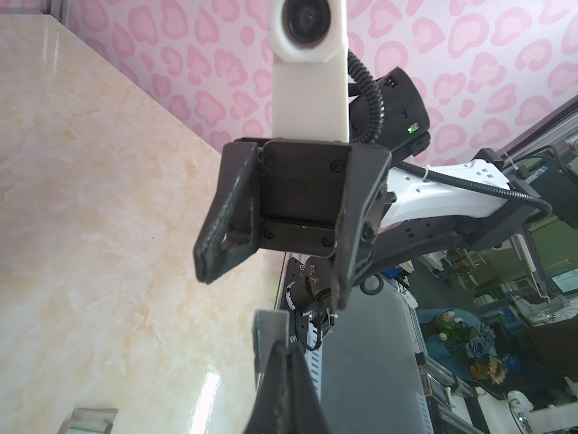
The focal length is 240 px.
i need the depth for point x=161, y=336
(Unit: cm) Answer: Approximately 33.6 cm.
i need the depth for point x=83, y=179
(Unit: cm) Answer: Approximately 38.0 cm.
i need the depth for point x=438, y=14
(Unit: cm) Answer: Approximately 47.7 cm.
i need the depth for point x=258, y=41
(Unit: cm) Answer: Approximately 55.3 cm.
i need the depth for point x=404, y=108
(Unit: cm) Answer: Approximately 19.9 cm.
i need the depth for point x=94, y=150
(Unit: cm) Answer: Approximately 41.8 cm.
